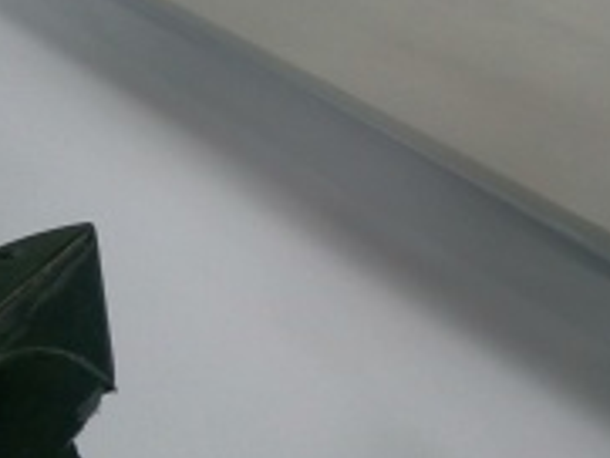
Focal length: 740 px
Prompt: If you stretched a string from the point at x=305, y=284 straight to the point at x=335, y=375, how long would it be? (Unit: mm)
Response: 32

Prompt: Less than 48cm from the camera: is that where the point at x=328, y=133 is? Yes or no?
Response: yes

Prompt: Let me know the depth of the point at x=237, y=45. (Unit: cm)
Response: 28.2

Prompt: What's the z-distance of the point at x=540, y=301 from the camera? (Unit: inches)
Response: 8.2

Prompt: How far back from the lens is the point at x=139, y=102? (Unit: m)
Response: 0.291

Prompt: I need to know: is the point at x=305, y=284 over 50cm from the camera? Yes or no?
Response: no

